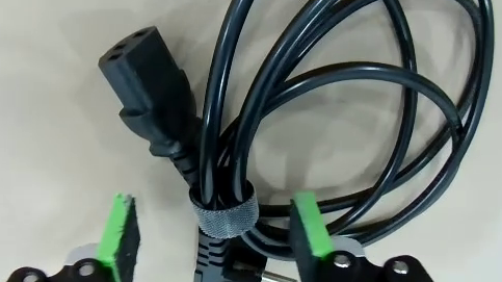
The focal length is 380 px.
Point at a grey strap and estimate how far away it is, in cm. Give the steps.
Pixel: (223, 212)
Edges: (197, 219), (257, 213)
Span in the image = sqrt((257 - 197)^2 + (219 - 213)^2) = 60 px
Actual span ≈ 2.2 cm
Depth = focal length * actual span / span in the image = 380 * 2.2 / 60 = 13.9 cm
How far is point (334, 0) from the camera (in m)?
0.106
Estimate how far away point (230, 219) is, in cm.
13.1
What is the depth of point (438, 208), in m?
0.182
